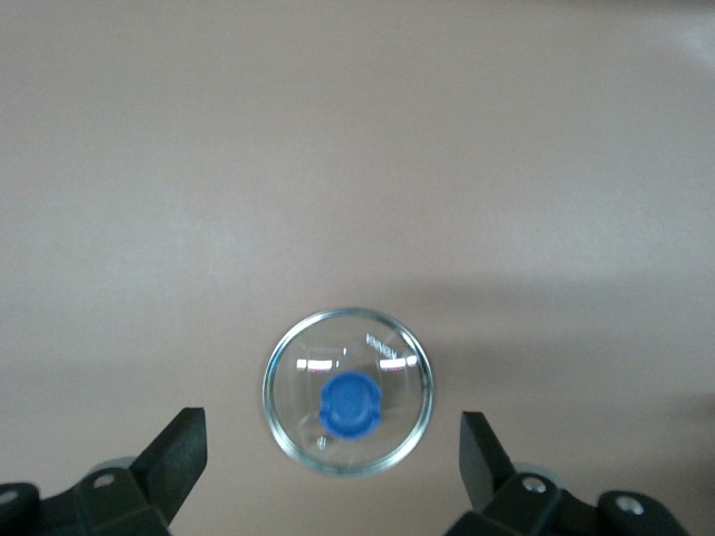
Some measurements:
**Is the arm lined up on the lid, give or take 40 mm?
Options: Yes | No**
No

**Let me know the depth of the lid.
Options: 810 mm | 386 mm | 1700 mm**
386 mm

